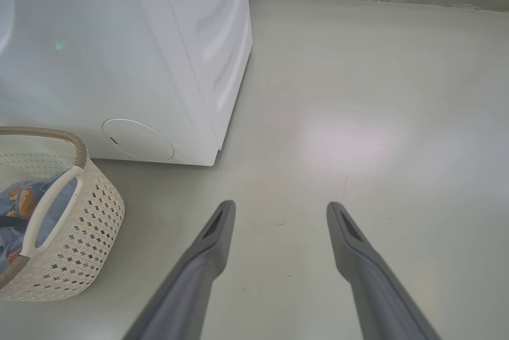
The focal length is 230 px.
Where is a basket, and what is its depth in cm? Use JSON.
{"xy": [20, 154], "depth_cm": 33.9}
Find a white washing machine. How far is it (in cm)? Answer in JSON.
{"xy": [117, 71], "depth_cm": 24.6}
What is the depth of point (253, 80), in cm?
55.1
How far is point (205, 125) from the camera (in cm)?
34.3
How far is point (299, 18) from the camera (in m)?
0.709
